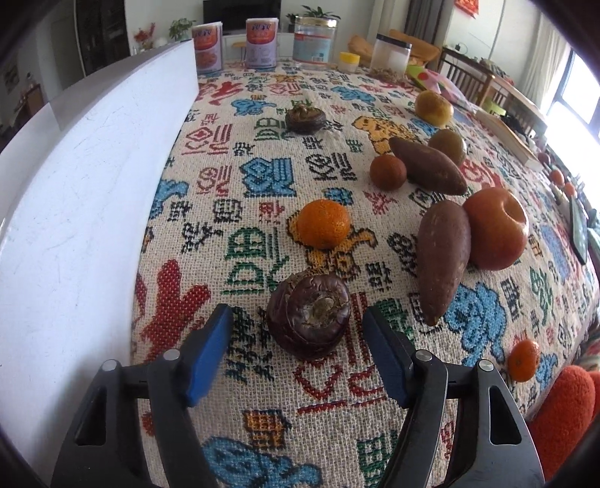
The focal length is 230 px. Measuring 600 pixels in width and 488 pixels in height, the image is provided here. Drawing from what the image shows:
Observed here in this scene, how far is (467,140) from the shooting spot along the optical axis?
0.941ft

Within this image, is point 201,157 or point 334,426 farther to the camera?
point 201,157

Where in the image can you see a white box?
[86,180]

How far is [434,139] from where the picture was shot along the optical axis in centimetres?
20.6

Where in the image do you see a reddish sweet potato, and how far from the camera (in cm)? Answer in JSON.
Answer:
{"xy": [441, 259], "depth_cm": 11.6}

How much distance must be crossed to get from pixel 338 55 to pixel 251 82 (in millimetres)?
238

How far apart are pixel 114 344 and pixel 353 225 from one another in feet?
0.559

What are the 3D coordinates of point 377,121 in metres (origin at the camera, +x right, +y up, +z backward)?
(0.107, 0.169, -0.261)

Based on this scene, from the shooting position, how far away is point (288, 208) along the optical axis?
0.544 ft

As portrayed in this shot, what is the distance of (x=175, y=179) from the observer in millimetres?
177

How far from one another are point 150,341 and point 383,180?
203 mm

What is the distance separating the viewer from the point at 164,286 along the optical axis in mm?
127

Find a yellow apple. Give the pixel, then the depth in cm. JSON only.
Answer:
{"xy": [433, 106], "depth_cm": 26.0}

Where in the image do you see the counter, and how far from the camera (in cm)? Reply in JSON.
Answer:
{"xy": [262, 158], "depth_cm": 19.7}

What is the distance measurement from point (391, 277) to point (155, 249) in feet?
0.525

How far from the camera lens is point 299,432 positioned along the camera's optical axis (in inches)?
3.57

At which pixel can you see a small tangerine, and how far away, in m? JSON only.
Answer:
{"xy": [323, 225], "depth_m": 0.135}

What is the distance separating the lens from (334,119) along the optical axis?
0.251 meters

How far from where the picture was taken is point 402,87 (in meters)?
0.396

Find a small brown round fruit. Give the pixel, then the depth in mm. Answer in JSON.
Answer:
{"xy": [387, 172], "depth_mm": 170}

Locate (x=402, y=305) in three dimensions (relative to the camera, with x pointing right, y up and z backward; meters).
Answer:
(0.066, -0.035, -0.131)

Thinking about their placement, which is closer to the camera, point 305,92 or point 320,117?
point 320,117

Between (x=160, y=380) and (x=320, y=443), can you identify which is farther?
(x=320, y=443)
